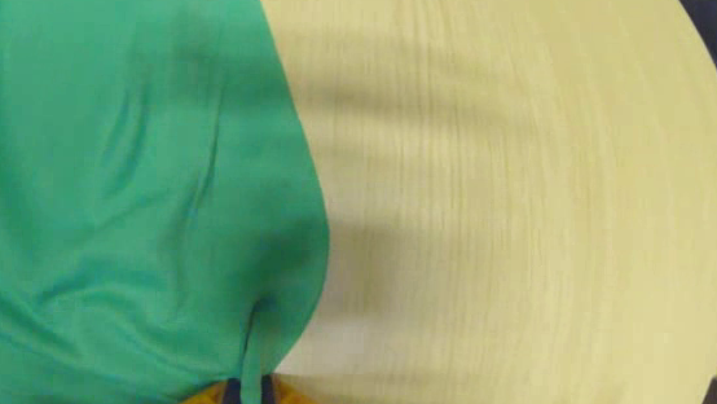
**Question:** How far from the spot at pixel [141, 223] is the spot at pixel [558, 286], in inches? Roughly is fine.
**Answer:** 6 in

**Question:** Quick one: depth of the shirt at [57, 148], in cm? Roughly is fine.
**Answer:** 13 cm

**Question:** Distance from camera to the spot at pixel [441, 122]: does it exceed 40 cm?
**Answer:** no

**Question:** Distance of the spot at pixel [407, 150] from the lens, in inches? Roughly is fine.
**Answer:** 6 in

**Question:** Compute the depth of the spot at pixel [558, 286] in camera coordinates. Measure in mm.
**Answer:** 152 mm

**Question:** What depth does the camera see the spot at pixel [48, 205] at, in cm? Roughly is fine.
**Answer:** 12 cm

